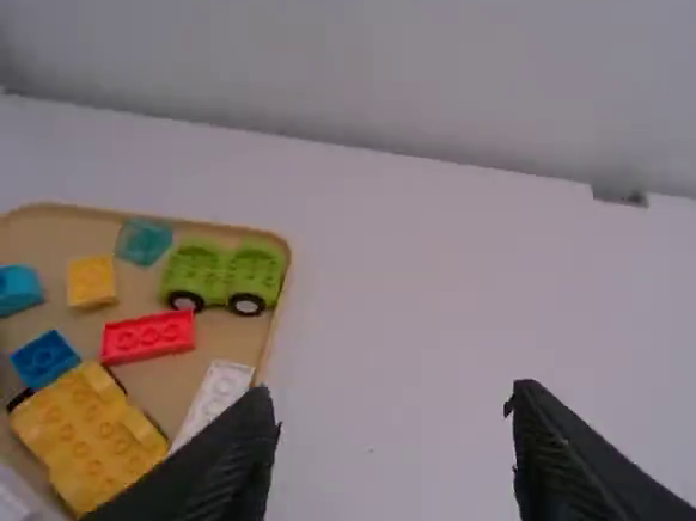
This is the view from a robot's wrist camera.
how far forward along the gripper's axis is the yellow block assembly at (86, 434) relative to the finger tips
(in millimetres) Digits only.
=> 136
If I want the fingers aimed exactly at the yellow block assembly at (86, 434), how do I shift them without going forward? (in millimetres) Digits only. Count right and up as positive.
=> [-193, -165]
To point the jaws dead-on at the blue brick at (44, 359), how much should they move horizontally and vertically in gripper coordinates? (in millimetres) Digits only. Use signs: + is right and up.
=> [-242, -143]
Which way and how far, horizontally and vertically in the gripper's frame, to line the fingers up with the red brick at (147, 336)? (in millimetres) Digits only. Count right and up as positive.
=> [-188, -150]
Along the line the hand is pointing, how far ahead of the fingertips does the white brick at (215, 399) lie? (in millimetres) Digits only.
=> 172
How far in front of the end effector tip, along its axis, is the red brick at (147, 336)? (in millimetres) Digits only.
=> 215
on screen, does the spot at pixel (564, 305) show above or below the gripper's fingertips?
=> above
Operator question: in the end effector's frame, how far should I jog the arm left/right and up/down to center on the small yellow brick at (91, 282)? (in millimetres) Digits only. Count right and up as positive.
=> [-239, -120]
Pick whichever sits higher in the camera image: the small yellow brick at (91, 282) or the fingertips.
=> the small yellow brick at (91, 282)
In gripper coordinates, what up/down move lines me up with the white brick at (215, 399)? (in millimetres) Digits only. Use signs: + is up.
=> -171
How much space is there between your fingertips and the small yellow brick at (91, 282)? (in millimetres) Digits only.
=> 362
